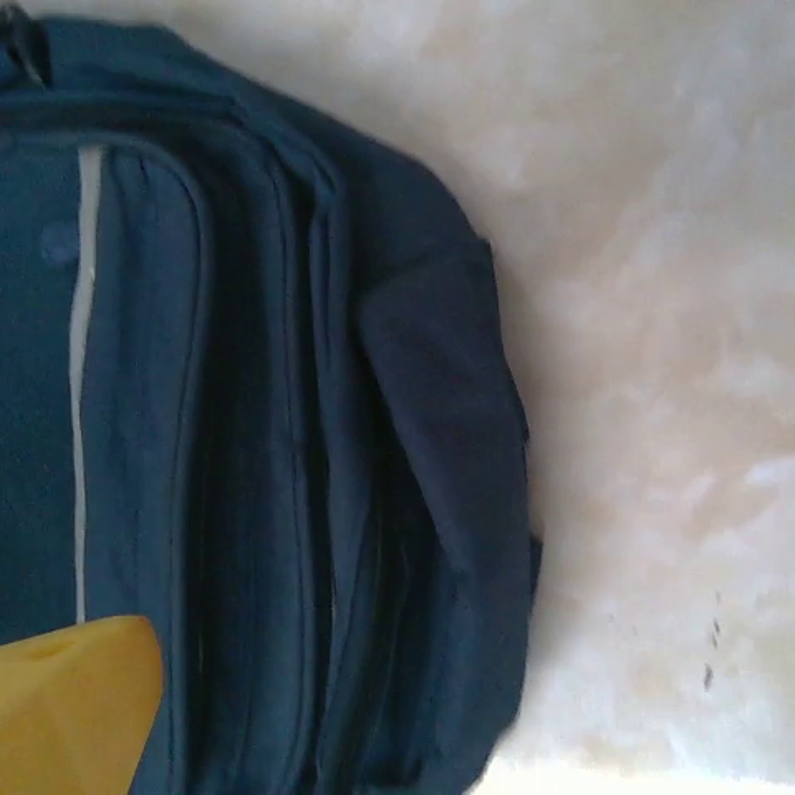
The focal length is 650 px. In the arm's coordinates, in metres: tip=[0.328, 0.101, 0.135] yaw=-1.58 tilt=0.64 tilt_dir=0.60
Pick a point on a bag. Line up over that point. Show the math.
Bag: at (237, 423)
Going straight down, the gripper lands at: (634, 534)
Offset right in the image: about -0.103 m
Offset up in the image: about 0.036 m
Image right, in the arm's axes = (cos(yaw), sin(yaw)) = (cos(-1.58), sin(-1.58)) = (-0.009, -1.000)
Image up, in the arm's axes = (-sin(yaw), cos(yaw)) = (1.000, -0.009)
Move = offset right * image right + offset up * image up = -0.103 * (-0.009, -1.000) + 0.036 * (1.000, -0.009) = (0.037, 0.103) m
Goal = tip + move = (0.328, 0.101) + (0.037, 0.103) = (0.365, 0.204) m
Length of the move = sqrt(0.037^2 + 0.103^2) = 0.109 m
Lined up before the move (within 0.02 m)? 0.109 >= 0.02, so no
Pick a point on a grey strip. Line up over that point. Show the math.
Grey strip: at (90, 158)
Going straight down, the gripper lands at: (634, 534)
Offset right in the image: about -0.167 m
Offset up in the image: about 0.126 m
Image right, in the arm's axes = (cos(yaw), sin(yaw)) = (cos(-1.58), sin(-1.58)) = (-0.009, -1.000)
Image up, in the arm's axes = (-sin(yaw), cos(yaw)) = (1.000, -0.009)
Move = offset right * image right + offset up * image up = -0.167 * (-0.009, -1.000) + 0.126 * (1.000, -0.009) = (0.128, 0.166) m
Goal = tip + move = (0.328, 0.101) + (0.128, 0.166) = (0.456, 0.267) m
Length of the move = sqrt(0.128^2 + 0.166^2) = 0.210 m
Lined up before the move (within 0.02 m)? 0.210 >= 0.02, so no
